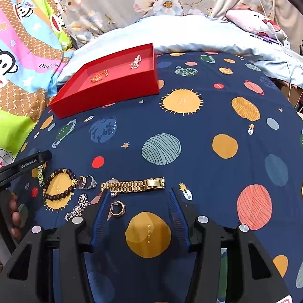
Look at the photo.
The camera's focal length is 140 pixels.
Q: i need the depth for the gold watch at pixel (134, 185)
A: Approximately 0.155 metres.
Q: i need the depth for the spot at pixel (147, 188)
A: Approximately 0.149 metres.
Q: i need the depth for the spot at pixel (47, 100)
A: Approximately 0.397 metres.
